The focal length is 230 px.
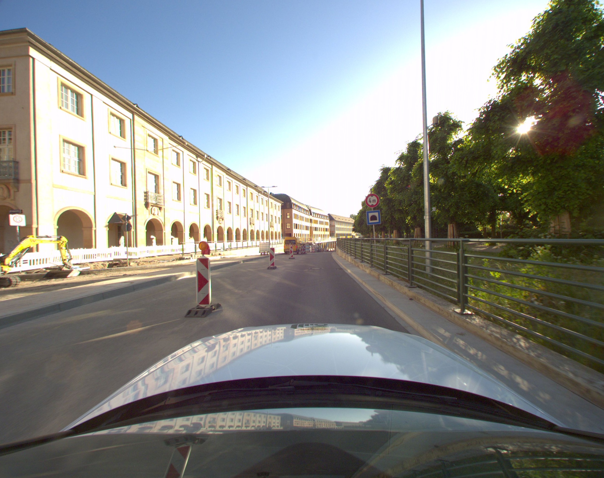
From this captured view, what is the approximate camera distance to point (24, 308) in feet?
15.4

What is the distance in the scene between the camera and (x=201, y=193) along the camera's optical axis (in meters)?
31.1

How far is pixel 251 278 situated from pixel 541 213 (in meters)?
12.1

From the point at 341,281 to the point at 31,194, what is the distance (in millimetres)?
18164

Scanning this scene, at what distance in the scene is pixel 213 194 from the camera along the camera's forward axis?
113 ft

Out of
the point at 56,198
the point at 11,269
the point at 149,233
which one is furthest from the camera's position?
the point at 149,233

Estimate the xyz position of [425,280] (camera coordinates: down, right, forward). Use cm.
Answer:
(113, 319, 604)

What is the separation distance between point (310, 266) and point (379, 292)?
7.79 m

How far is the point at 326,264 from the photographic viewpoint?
1499cm

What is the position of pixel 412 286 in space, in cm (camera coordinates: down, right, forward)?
(123, 272, 580)

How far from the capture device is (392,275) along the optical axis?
7327mm

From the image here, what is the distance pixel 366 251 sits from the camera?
40.2 ft

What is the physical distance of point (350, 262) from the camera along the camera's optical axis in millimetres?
14583

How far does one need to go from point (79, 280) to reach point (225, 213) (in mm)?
28668

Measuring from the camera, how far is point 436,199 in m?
15.4

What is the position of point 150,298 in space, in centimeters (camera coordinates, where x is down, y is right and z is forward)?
(159, -412, 596)

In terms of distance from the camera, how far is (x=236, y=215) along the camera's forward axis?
42538 mm

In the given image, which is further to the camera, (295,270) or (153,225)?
(153,225)

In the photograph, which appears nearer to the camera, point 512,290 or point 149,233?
point 512,290

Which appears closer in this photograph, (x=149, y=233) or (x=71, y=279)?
(x=71, y=279)

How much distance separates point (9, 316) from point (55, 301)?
3.33ft

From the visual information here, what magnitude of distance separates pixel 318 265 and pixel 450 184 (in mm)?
10611

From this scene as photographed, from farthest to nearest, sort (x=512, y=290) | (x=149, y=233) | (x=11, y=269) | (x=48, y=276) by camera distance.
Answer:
1. (x=149, y=233)
2. (x=48, y=276)
3. (x=11, y=269)
4. (x=512, y=290)
